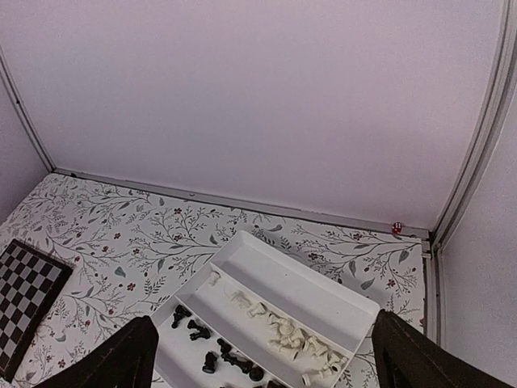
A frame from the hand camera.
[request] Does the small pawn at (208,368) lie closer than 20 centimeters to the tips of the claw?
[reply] No
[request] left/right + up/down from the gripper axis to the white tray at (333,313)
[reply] Right by 11.0 centimeters, then down by 23.7 centimeters
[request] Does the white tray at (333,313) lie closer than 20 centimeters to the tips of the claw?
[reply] No
